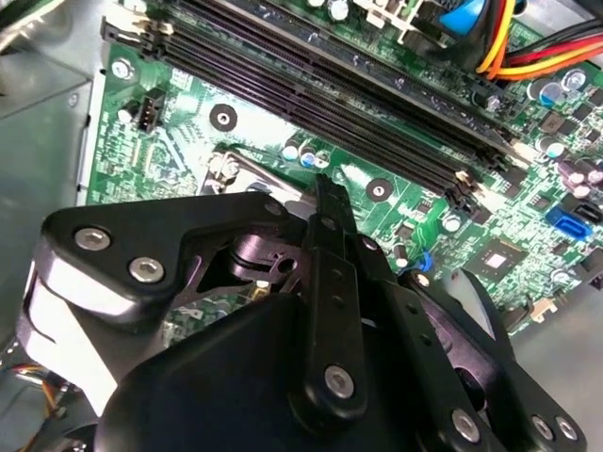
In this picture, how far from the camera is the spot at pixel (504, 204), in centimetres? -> 17 centimetres
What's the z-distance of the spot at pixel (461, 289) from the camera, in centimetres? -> 16 centimetres
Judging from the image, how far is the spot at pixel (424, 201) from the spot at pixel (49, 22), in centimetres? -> 18 centimetres
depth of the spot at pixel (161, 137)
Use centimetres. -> 16 centimetres
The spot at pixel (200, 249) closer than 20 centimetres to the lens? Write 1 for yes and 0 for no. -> 1
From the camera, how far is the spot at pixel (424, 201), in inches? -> 7 inches
